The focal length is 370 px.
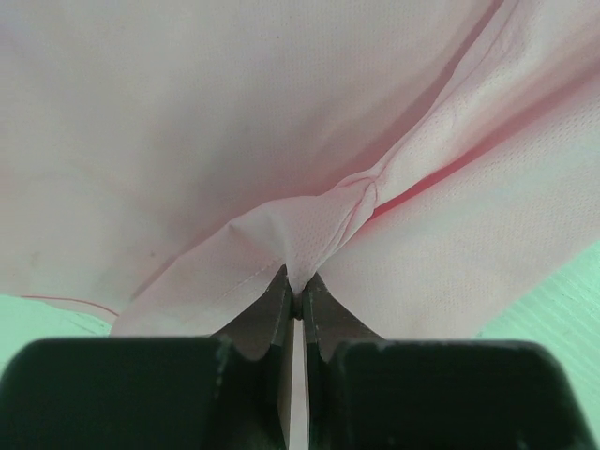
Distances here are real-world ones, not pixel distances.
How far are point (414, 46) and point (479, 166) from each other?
0.161 feet

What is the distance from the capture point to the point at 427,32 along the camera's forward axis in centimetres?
11.9

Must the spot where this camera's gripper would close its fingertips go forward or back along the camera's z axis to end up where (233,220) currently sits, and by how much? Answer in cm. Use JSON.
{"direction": "forward", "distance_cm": 2.2}

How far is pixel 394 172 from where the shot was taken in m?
0.14

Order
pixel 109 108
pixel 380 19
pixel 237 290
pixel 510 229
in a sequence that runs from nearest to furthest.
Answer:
pixel 380 19
pixel 510 229
pixel 109 108
pixel 237 290

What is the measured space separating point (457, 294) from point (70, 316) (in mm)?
234

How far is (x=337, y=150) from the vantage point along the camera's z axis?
14.6 cm

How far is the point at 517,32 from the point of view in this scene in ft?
0.36

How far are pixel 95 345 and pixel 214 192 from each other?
0.14 m

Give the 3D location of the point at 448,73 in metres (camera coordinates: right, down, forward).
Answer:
(0.055, -0.057, 0.122)

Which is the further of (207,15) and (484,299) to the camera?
(484,299)

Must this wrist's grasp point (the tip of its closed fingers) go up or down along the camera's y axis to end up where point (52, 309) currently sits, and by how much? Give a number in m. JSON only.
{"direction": "down", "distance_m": 0.031}

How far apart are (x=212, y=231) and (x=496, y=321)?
142mm

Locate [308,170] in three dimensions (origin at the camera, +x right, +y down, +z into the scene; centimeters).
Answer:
(0.7, -2.8, 15.3)

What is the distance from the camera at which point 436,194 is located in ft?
0.46

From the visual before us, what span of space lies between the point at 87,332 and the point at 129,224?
100mm

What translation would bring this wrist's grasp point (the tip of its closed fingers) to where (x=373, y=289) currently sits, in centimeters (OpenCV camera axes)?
(4.0, 0.8, 2.2)

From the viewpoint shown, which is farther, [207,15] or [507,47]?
[207,15]

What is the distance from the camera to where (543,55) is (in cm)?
11.3

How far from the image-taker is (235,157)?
0.16 metres

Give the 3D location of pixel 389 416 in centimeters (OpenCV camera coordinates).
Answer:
(0.8, 1.4, 2.8)

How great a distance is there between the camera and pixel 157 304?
0.21 meters

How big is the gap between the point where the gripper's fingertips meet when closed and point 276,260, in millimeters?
28

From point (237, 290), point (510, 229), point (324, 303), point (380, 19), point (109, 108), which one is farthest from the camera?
point (237, 290)

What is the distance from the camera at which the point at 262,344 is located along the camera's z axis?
71mm

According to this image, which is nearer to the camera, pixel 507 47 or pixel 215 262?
pixel 507 47

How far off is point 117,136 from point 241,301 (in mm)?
101
